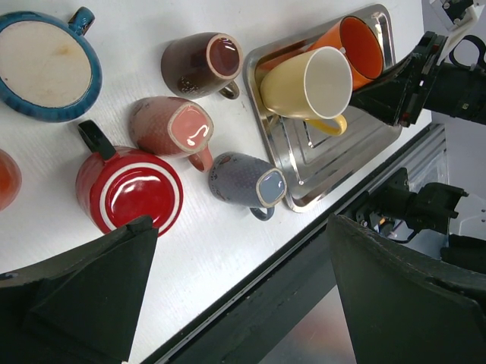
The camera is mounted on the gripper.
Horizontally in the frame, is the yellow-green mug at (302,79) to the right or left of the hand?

right

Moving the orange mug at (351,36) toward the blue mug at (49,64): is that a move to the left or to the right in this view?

left

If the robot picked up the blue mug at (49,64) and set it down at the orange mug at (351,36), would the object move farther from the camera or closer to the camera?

farther

